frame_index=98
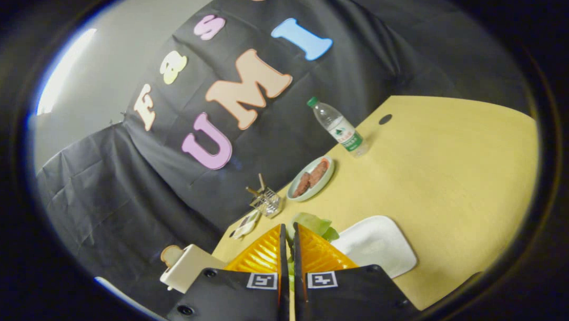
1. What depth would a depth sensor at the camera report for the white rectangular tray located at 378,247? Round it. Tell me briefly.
Maybe 20 cm.
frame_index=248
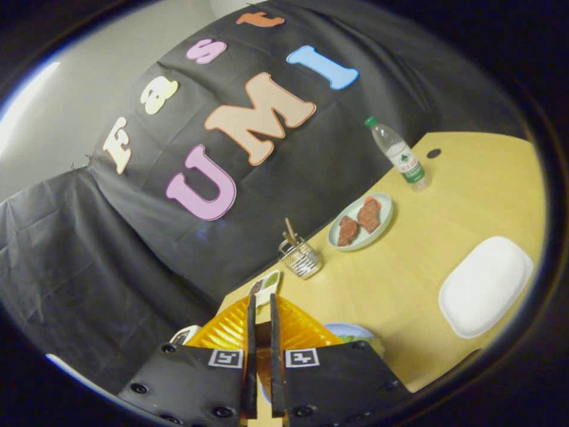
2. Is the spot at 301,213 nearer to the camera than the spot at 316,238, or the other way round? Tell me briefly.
The spot at 316,238 is closer to the camera.
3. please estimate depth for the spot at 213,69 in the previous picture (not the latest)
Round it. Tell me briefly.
It's about 79 cm away.
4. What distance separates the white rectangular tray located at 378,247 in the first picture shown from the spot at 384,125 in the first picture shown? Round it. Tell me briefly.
Estimated: 50 cm.
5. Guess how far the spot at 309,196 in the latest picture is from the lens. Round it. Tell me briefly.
I'd say 81 cm.
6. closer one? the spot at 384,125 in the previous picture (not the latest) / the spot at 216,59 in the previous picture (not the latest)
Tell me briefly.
Going with the spot at 384,125 in the previous picture (not the latest).
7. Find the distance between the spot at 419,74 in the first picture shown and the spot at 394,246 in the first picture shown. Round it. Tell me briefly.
Close to 92 cm.
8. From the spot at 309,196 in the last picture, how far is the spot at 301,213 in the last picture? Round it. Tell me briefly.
About 9 cm, straight-line.
